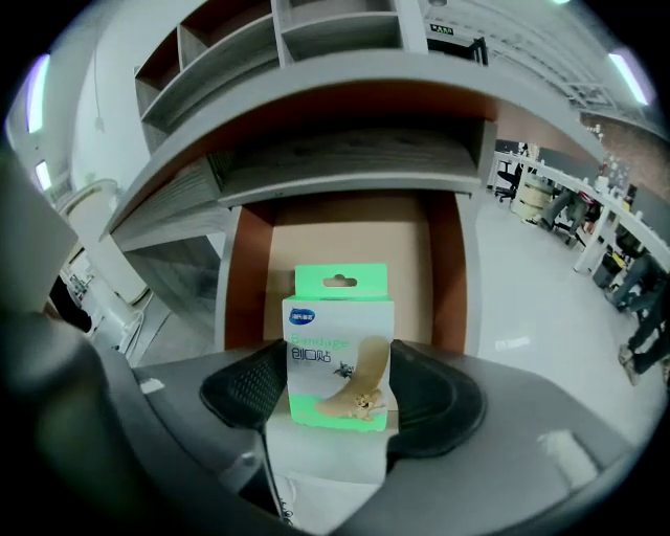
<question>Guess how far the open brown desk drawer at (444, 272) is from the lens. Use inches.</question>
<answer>4.8 in.</answer>
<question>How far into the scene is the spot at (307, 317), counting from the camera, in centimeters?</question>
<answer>9.1 cm.</answer>
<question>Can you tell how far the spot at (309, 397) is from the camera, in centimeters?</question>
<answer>8.8 cm.</answer>
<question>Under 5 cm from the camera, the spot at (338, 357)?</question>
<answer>No.</answer>
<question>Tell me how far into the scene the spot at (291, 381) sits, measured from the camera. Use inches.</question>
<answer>3.5 in.</answer>
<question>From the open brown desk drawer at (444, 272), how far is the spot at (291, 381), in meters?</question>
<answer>0.146 m.</answer>
